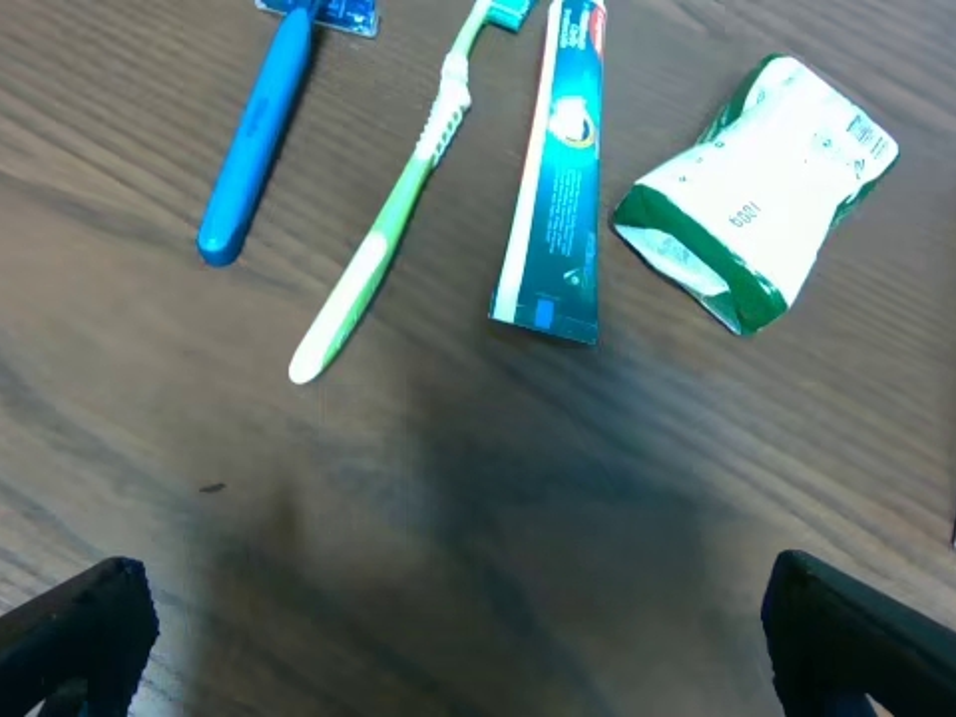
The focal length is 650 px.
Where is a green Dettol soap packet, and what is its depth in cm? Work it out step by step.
Position in the image: (727, 218)
Edge pixels: (699, 140), (823, 241)
Size in pixels = √((823 − 699)² + (241 − 140)²) = 160 px
Actual size ≈ 4.7 cm
Distance from the camera = focal length × actual size ÷ size in pixels = 650 × 4.7 ÷ 160 = 19.1 cm
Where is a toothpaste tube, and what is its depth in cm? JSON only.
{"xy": [546, 289], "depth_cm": 19.1}
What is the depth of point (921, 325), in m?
0.215
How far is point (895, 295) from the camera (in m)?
0.219
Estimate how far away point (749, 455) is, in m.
0.189
